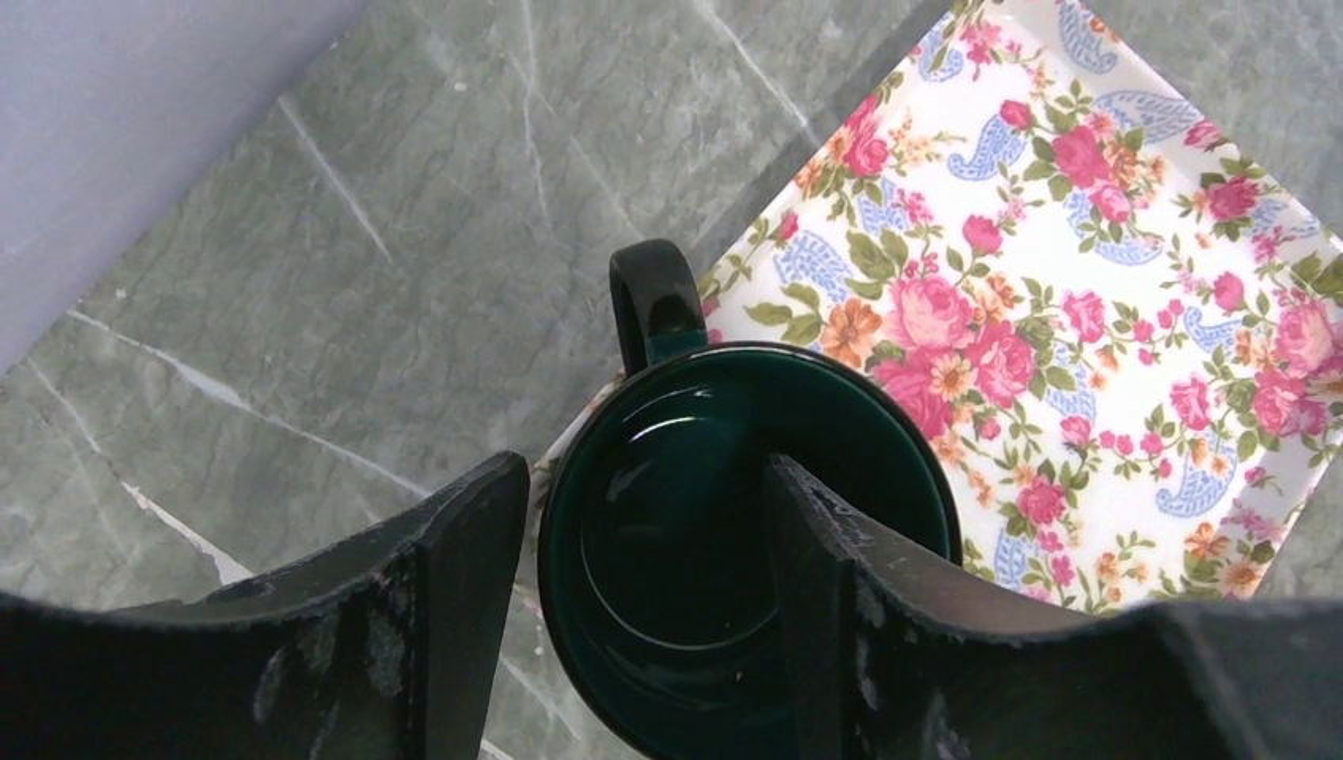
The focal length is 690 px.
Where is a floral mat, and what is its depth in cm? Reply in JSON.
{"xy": [1109, 317], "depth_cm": 25.6}
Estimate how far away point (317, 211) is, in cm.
22.2
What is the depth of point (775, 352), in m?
0.14
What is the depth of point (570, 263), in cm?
23.3
